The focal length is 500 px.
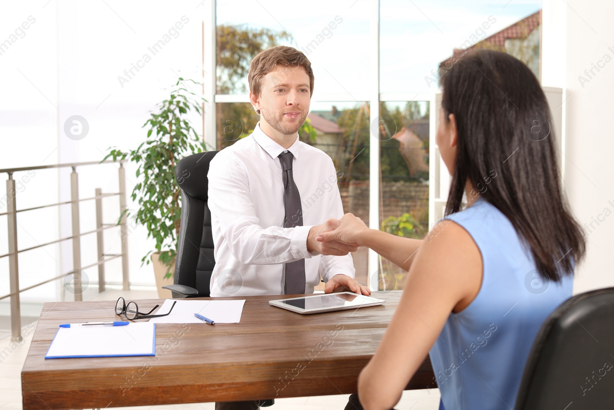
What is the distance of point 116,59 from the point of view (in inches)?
167

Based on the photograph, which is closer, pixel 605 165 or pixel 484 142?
pixel 484 142

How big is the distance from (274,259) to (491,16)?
3326 millimetres

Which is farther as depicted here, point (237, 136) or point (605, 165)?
point (237, 136)

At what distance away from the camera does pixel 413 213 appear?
4.28m

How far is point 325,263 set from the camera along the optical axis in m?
2.01

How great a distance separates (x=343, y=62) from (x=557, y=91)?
1.66 meters

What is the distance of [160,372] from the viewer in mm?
979

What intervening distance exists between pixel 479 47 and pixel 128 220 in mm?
3417

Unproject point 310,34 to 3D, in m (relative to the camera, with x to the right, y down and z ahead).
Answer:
(0.03, -1.43, 4.18)

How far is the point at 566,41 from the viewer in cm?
349

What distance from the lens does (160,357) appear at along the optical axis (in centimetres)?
103

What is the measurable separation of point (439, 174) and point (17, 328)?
3176mm

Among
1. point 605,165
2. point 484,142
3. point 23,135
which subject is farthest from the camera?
point 23,135

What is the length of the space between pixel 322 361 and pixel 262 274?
88cm

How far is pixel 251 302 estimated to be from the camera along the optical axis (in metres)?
1.48

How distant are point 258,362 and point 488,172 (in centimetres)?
58

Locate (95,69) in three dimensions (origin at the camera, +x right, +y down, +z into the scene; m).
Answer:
(-1.81, -1.16, 4.27)

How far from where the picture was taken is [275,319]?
1.31 meters

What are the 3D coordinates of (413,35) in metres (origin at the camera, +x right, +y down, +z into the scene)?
(0.88, -1.40, 4.12)

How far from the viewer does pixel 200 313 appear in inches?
53.2

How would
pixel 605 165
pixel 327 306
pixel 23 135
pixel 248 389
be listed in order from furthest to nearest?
1. pixel 23 135
2. pixel 605 165
3. pixel 327 306
4. pixel 248 389

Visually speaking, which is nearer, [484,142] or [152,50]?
[484,142]
